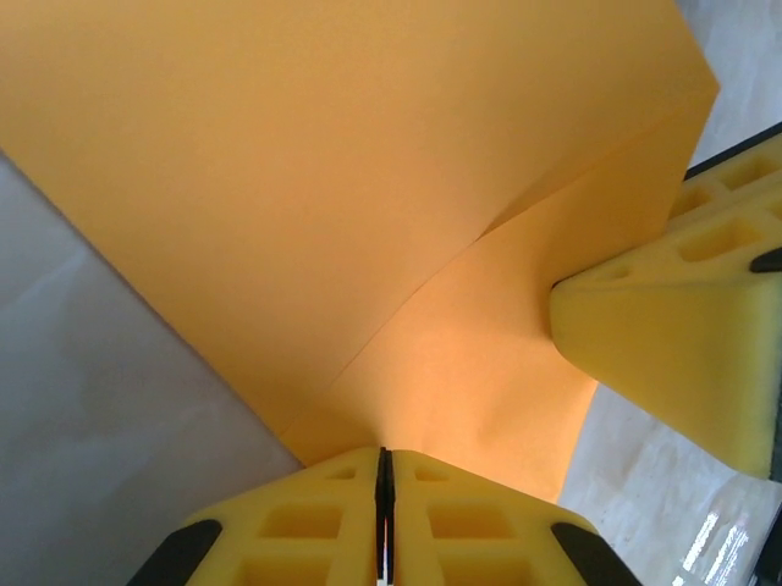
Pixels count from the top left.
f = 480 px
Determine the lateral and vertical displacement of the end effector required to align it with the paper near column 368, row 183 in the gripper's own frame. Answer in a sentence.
The alignment correction needed for the paper near column 368, row 183 in the end effector's frame is 3 millimeters left and 53 millimeters up.
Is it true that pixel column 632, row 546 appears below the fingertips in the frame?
Yes.
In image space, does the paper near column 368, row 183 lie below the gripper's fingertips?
No.
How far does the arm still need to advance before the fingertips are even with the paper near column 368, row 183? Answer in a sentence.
The forward distance from the fingertips along the approach axis to the paper near column 368, row 183 is 16 millimeters.
